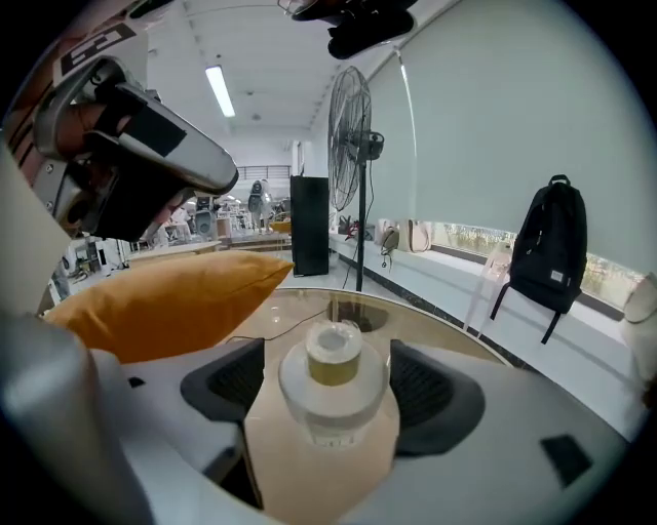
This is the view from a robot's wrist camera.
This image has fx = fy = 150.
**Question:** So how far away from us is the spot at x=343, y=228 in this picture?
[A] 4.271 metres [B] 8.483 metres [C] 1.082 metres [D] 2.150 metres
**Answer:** D

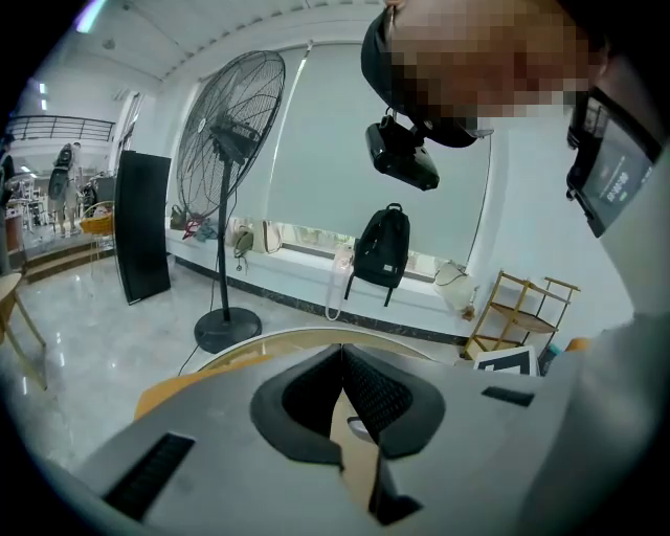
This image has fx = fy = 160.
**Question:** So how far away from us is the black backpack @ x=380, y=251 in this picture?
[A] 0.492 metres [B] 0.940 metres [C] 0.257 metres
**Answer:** B

